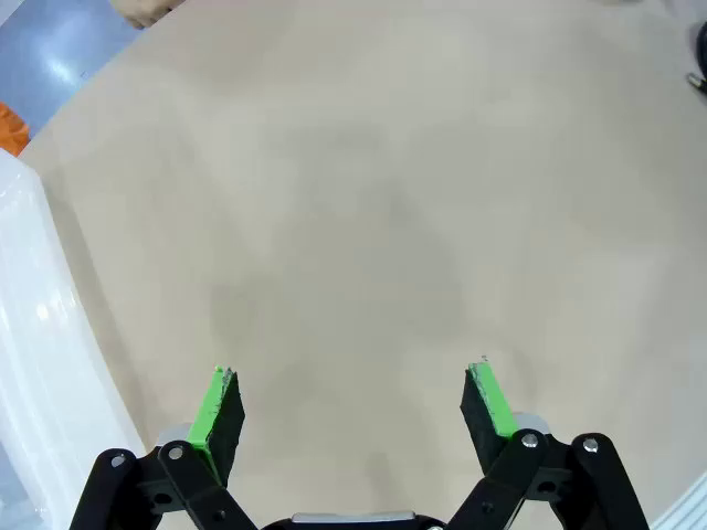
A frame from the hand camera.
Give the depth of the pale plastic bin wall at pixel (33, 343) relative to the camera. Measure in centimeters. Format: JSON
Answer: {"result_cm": 17.5}
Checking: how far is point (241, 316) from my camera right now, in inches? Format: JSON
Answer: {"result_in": 9.9}
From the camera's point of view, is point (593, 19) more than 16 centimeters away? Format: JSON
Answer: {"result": true}
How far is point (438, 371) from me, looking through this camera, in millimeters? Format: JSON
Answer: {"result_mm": 234}
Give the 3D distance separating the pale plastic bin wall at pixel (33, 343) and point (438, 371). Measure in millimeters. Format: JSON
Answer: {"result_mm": 243}
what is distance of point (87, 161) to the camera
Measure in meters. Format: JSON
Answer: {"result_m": 0.285}
